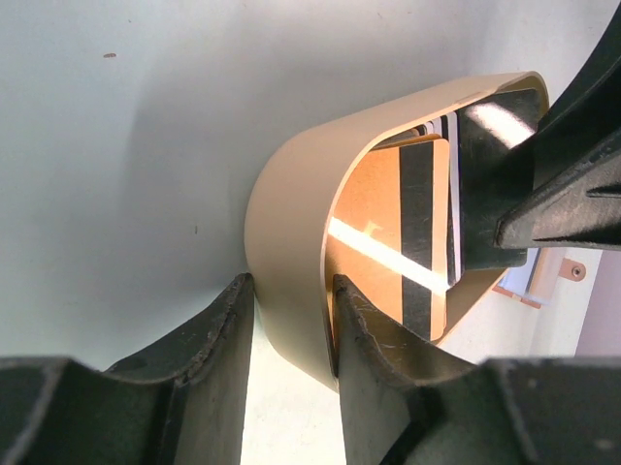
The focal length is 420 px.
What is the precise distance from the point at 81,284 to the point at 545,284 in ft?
1.38

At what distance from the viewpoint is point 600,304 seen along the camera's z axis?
723mm

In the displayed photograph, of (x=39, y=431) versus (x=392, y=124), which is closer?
(x=39, y=431)

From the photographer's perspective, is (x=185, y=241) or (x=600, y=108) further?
(x=600, y=108)

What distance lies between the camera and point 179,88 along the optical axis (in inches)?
4.81

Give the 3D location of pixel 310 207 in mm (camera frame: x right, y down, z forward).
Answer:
(0, -7, 122)

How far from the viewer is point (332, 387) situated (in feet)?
0.46

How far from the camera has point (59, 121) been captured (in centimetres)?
10.1

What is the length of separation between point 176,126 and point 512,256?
15.9 cm

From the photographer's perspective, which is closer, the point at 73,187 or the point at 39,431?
the point at 39,431

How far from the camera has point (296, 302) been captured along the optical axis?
0.13 meters

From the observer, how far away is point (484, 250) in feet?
0.63

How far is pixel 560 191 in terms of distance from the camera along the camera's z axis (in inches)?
6.35

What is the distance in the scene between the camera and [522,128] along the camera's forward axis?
0.19 metres

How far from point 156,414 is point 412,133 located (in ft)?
0.44

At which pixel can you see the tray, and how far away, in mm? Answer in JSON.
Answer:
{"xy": [286, 202], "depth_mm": 130}

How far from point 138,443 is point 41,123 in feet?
0.28

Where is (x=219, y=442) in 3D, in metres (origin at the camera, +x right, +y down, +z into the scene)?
(-0.017, 0.039, 0.077)
